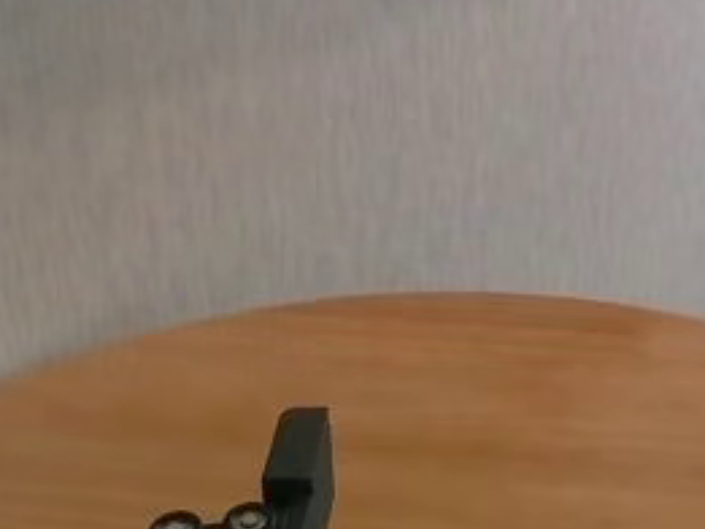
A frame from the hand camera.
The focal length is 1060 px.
[request] nearer the camera? pixel [671, 157] or pixel [158, 381]
[reply] Pixel [158, 381].
[request] nearer the camera? pixel [225, 268] or pixel [117, 31]
[reply] Pixel [117, 31].
[request] nearer the camera? pixel [495, 201] or pixel [58, 168]
[reply] Pixel [58, 168].
[request] Find out if pixel [584, 360] is farther than 30 cm from the camera
(yes/no)
[reply] Yes.
[request] Using depth, how far is pixel [671, 157] from pixel [584, 360]?
[reply] Around 55.6 cm.
